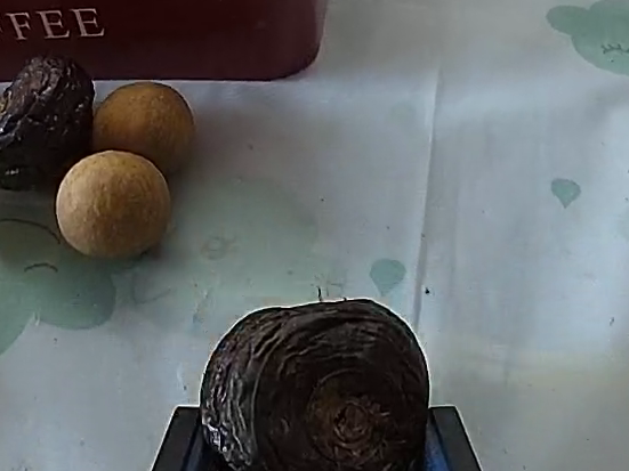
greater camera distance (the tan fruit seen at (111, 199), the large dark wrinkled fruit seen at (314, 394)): The tan fruit.
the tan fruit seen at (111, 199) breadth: 2.5 centimeters.
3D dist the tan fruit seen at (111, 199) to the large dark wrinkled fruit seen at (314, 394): 6.3 centimeters.
